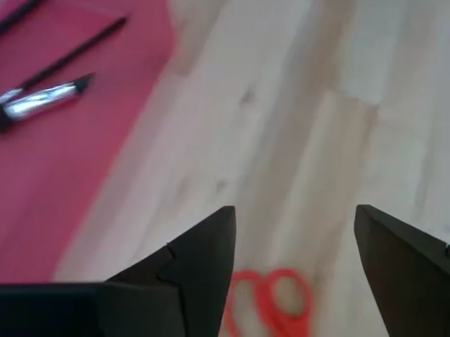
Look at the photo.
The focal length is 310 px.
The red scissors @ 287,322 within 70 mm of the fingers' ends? No
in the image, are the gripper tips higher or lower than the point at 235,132 Lower
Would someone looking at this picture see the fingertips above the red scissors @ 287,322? Yes
